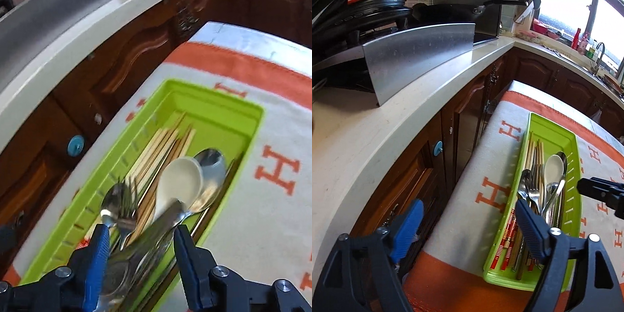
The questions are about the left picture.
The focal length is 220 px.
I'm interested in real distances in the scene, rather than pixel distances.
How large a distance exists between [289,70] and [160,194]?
12.54 inches

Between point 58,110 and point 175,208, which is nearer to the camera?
point 175,208

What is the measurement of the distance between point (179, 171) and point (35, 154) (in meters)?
0.260

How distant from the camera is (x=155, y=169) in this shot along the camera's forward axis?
0.858 feet

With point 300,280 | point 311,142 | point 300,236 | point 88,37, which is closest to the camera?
point 300,280

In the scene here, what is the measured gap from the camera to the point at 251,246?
7.64 inches

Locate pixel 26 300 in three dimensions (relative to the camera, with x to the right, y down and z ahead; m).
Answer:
(-0.047, 0.052, 0.055)

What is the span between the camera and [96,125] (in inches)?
17.26

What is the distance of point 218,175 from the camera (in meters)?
0.228

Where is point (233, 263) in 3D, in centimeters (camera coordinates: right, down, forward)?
(8.1, 10.6, 19.0)

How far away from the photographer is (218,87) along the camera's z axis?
1.046ft

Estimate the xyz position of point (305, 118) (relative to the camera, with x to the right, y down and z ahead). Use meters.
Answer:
(0.217, -0.059, 0.256)

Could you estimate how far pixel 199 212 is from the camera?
22.5 cm

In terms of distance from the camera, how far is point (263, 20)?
0.695m

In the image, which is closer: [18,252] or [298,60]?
[18,252]

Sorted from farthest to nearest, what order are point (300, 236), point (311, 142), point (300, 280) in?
1. point (311, 142)
2. point (300, 236)
3. point (300, 280)

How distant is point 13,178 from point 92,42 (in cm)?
27.1

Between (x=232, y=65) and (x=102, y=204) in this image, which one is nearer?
(x=102, y=204)

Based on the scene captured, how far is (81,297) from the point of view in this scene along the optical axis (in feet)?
0.199

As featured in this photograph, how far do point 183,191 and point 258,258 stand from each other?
10.9cm

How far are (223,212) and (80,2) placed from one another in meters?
0.419

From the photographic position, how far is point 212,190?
22.6cm

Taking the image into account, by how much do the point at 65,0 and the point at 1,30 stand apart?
0.127 m
